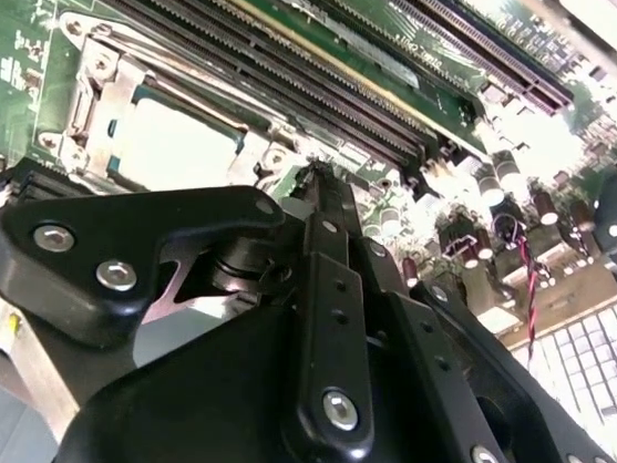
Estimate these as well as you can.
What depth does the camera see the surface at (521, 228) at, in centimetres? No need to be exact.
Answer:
17
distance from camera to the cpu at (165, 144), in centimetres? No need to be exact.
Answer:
16
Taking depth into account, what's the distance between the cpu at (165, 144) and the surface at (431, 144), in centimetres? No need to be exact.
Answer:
10
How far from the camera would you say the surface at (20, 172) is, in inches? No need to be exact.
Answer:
7
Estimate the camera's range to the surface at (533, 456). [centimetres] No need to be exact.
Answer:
9
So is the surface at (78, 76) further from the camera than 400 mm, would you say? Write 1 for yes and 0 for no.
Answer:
0
